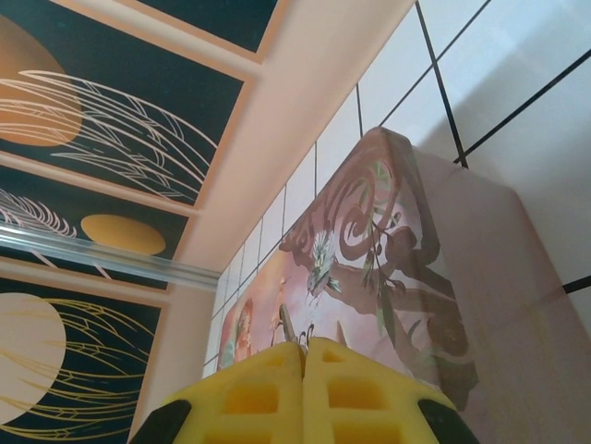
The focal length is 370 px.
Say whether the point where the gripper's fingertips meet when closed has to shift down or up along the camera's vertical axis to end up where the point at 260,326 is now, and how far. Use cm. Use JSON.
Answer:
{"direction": "down", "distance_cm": 3.0}

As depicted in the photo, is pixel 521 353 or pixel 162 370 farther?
pixel 162 370

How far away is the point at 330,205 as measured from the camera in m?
0.182

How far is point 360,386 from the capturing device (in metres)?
0.071

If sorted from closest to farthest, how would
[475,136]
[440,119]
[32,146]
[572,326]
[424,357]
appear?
[424,357]
[572,326]
[475,136]
[440,119]
[32,146]

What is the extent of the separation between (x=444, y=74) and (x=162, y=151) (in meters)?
0.447

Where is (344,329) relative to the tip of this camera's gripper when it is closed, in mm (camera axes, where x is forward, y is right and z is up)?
(46, 17, -5)

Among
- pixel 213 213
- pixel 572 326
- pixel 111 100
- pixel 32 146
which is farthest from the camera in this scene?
pixel 213 213

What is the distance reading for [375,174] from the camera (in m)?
0.149

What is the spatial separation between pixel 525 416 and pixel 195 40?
45.4 cm

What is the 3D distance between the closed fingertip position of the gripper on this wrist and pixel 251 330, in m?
0.160

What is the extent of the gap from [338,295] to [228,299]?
59.8 centimetres

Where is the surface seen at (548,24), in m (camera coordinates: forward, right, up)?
(0.194, 0.136, 0.108)

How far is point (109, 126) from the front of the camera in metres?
0.539

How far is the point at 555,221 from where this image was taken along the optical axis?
16.3 centimetres

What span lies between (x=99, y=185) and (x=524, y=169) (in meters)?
0.671

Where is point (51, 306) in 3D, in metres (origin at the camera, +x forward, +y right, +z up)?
(0.775, -0.524, -0.173)

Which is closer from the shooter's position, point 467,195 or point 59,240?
point 467,195

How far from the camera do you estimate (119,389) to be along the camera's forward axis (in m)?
0.754

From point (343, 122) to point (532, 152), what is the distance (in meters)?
0.261

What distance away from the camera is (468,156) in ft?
0.734

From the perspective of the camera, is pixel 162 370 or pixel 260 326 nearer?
pixel 260 326

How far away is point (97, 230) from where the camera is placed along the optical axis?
79.5cm

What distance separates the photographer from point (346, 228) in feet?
0.524

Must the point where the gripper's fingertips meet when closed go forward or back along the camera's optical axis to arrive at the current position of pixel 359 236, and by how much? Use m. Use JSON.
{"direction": "forward", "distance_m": 0.055}

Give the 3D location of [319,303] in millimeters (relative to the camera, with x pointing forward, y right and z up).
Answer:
(165, 11, -35)

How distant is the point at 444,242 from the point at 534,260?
2.30 inches
